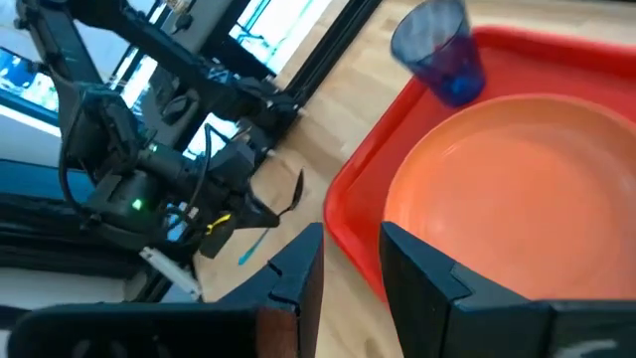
<question>Left or right: which direction should I push the tray at (535,63) to widen its gap from the photo's centre line?
A) left
B) right</question>
<answer>B) right</answer>
<question>Which direction in the camera image, right or left, would you advise sending the gripper so it ends up nearer the cup?
A) left
B) right</question>
<answer>B) right</answer>
